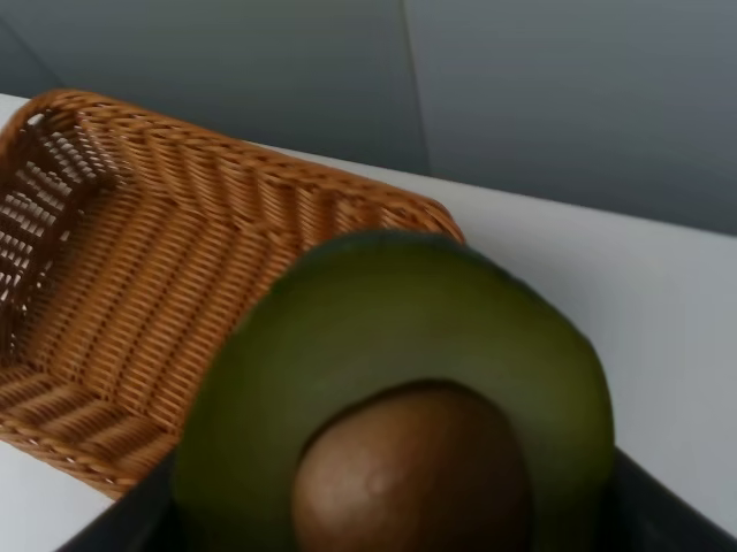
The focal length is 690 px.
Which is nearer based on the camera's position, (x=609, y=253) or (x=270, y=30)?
(x=609, y=253)

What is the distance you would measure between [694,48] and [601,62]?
59 millimetres

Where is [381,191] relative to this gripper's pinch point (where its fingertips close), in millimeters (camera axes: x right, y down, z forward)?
(4, -78, 245)

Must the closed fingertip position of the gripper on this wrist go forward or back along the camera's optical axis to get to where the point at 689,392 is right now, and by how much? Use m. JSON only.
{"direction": "forward", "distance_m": 0.256}

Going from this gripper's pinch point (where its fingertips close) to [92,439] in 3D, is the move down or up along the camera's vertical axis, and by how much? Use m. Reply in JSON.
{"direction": "down", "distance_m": 0.054}

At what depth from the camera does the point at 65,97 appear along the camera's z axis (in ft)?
1.384

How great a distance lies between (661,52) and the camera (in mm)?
452

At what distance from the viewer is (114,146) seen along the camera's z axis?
17.08 inches

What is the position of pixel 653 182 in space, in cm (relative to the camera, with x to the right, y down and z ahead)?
(23.1, -7.9, 56.2)

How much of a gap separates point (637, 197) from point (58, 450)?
1.562ft

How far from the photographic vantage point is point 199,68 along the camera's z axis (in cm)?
67.0

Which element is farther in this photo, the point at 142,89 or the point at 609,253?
the point at 142,89

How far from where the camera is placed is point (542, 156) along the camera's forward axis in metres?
0.589

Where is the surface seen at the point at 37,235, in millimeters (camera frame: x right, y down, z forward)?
(-211, -29, 450)

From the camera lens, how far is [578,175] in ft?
1.941

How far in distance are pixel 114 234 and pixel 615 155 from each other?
1.244 feet

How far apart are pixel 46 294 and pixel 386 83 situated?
31.3 centimetres

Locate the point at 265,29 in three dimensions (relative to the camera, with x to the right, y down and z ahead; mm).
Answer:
(-83, -208, 578)

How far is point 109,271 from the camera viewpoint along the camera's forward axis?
44.9 centimetres

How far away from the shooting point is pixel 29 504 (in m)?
0.406

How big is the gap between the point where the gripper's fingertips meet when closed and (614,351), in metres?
0.301

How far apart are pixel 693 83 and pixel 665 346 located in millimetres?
192

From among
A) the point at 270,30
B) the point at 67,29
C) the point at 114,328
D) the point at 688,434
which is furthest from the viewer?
the point at 67,29

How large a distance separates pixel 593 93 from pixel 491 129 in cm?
10.0

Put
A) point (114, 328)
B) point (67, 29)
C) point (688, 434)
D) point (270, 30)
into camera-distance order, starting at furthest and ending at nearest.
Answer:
point (67, 29) > point (270, 30) > point (114, 328) > point (688, 434)

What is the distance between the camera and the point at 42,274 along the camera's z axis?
455 millimetres

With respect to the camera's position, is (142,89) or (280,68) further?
(142,89)
